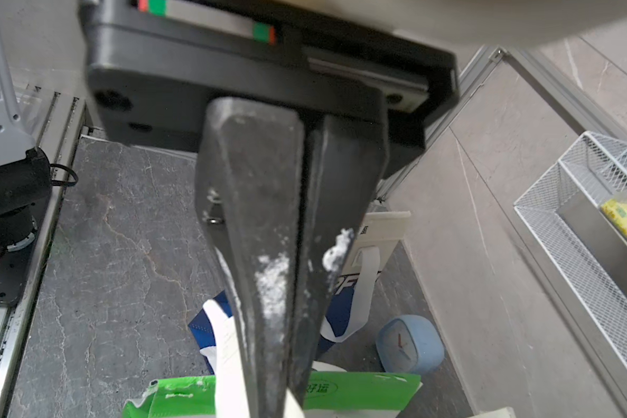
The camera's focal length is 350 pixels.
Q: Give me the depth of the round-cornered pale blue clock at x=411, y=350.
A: 574 mm.
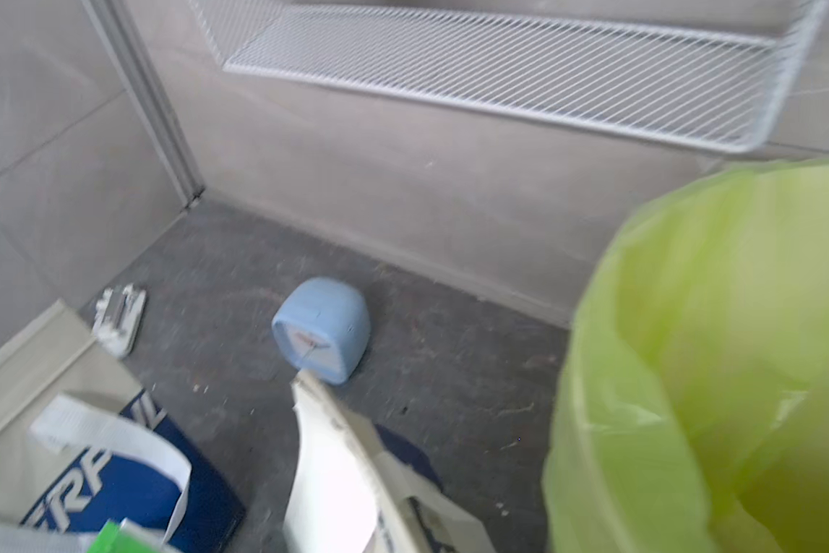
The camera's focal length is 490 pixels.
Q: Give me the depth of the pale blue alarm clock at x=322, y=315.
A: 500 mm.
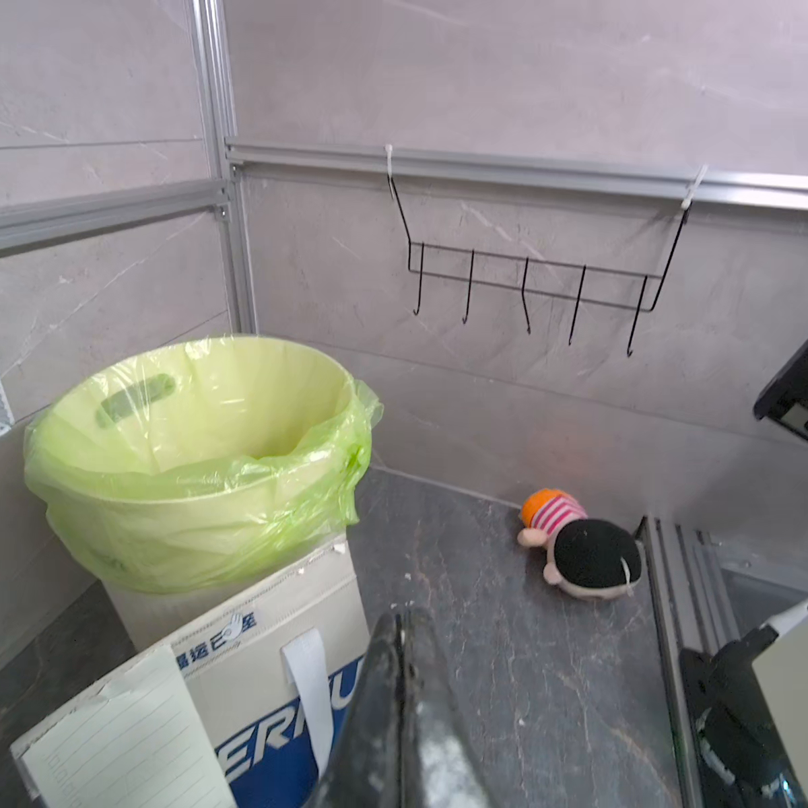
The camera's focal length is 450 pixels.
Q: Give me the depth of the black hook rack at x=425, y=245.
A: 678 mm.
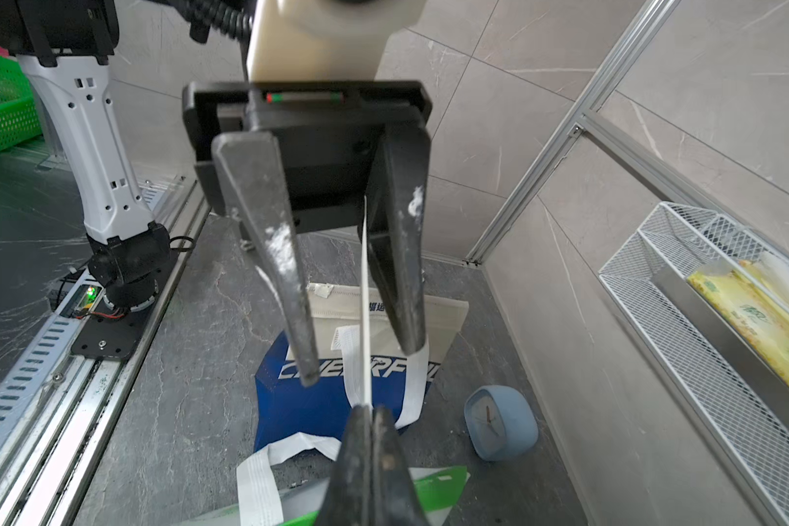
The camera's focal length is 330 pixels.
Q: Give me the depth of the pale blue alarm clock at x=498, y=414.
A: 501 mm.
